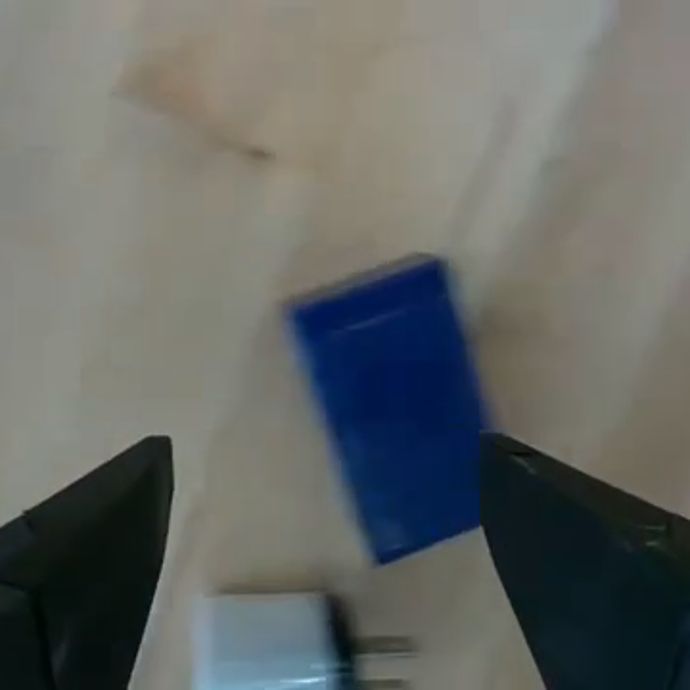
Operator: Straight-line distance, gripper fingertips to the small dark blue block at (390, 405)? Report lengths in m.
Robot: 0.027 m
